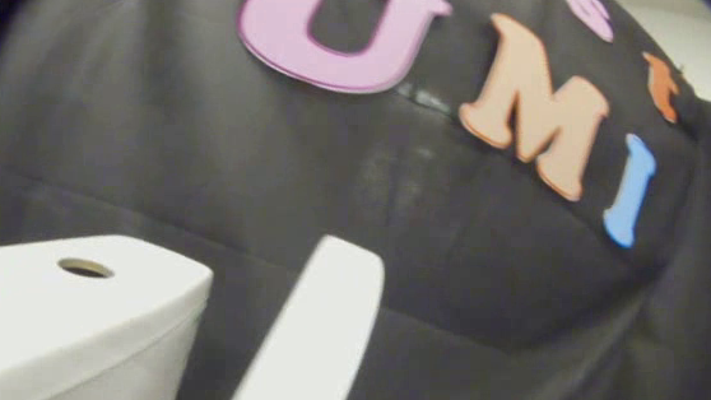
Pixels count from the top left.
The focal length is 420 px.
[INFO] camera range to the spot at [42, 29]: 471 mm.
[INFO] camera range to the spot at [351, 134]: 659 mm.
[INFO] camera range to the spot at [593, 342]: 897 mm.
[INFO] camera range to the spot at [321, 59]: 636 mm.
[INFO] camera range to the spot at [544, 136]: 733 mm.
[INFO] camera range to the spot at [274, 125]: 625 mm.
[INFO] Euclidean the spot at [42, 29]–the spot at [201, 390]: 741 mm.
